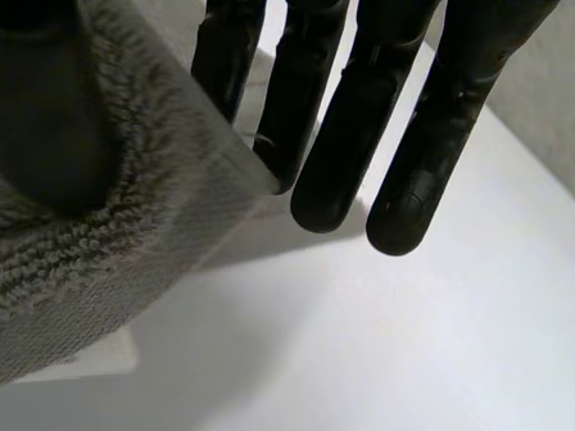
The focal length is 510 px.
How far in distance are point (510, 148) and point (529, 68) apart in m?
0.100

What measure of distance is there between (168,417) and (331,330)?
110 mm

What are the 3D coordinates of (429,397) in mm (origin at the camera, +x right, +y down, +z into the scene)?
(80, 103, 287)

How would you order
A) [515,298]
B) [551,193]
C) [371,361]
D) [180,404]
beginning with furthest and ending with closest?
[551,193] → [515,298] → [371,361] → [180,404]

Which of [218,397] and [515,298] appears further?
[515,298]

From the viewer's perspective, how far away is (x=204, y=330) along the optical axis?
23.4 centimetres

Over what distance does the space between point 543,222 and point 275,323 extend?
0.393 meters

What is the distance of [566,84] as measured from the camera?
2.049 ft

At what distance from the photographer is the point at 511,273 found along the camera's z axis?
433 millimetres

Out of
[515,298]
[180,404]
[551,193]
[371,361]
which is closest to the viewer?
[180,404]

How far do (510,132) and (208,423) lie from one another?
578mm

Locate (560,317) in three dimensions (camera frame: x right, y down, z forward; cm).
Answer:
(22.5, 8.5, 43.5)

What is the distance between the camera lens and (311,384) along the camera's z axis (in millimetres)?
251

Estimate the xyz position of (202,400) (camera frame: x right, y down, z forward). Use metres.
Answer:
(-0.037, 0.081, 0.214)

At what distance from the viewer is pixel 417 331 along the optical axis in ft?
1.045

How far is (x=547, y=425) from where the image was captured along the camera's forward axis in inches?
13.11

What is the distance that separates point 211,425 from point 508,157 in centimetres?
50.9

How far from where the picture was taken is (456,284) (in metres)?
0.376

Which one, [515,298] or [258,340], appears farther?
[515,298]

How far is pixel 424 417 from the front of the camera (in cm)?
27.6

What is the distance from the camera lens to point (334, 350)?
272 mm

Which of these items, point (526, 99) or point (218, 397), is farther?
point (526, 99)

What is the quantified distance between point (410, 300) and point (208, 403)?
6.60 inches
